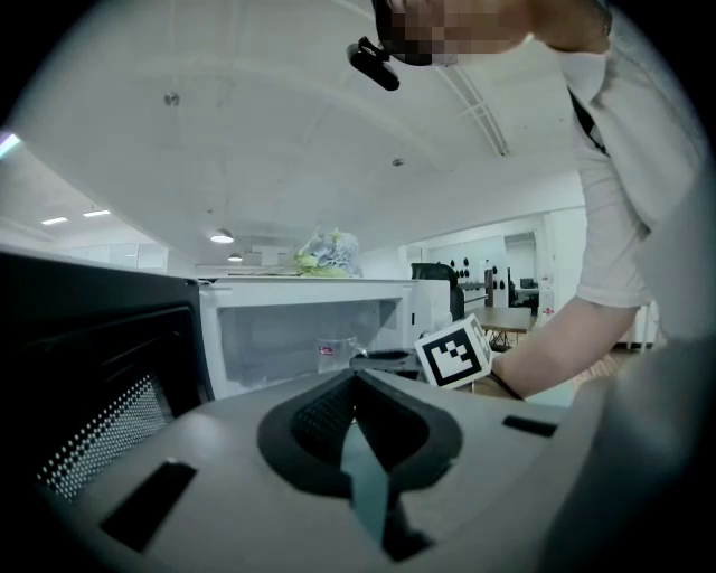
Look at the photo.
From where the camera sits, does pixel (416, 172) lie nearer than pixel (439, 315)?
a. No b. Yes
a
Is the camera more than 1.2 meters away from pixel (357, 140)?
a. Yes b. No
a
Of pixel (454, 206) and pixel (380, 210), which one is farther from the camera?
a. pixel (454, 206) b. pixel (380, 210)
b
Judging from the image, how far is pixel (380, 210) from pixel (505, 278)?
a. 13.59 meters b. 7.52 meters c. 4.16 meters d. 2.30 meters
c
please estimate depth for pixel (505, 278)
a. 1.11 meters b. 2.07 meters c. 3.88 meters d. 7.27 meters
c
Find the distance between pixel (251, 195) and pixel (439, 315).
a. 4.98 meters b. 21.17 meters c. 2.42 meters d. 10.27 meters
a
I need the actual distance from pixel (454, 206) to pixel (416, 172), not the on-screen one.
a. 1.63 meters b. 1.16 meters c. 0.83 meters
b
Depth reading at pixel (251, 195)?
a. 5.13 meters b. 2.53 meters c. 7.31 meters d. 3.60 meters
d
